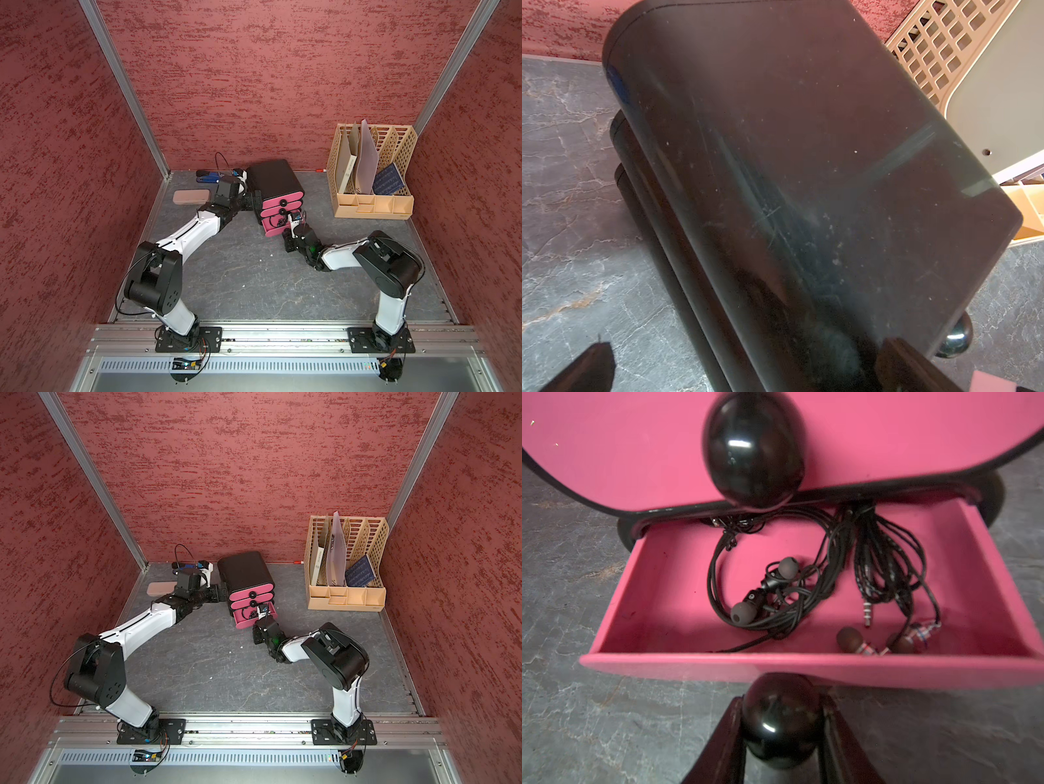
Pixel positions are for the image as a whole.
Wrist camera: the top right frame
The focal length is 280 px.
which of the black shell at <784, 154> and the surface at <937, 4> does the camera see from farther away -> The surface at <937, 4> is further away.
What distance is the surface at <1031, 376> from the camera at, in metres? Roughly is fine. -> Somewhere near 0.41 m.
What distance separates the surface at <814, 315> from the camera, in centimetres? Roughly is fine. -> About 10 cm.
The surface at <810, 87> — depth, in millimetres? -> I'd say 156 mm.
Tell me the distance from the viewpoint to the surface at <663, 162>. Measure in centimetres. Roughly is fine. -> 13 cm from the camera.
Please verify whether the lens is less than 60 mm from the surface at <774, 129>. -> No.
